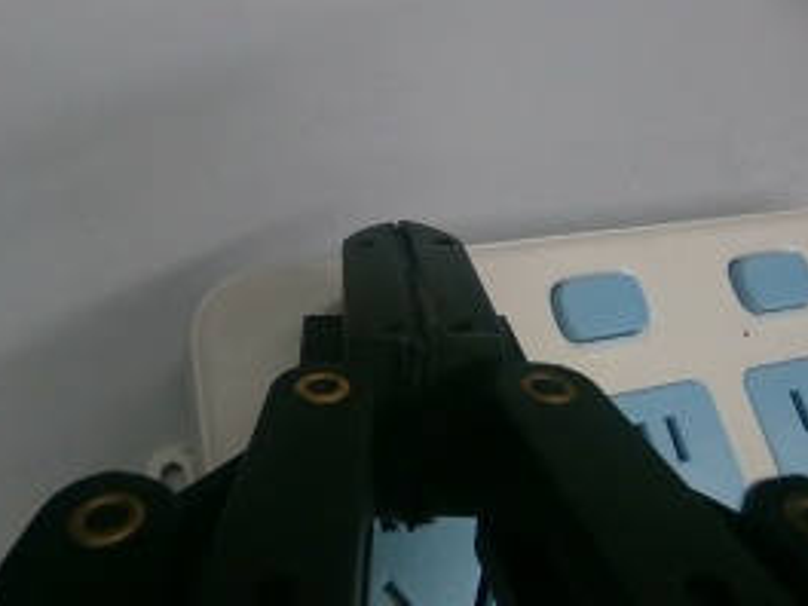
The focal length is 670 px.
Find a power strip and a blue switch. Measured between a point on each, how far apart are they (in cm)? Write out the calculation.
Power strip: pixel (772, 335), depth ≈ 13.0 cm
Blue switch: pixel (601, 307), depth ≈ 12.3 cm
Gap across the image ≈ 3.7 cm
Depth gap = 13.0 − 12.3 = 0.7 cm
Distance = √(gap across the image² + depth gap²) = √(3.7² + 0.7²) = 3.8 cm
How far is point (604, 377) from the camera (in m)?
0.118
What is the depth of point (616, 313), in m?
0.124
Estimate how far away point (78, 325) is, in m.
0.133
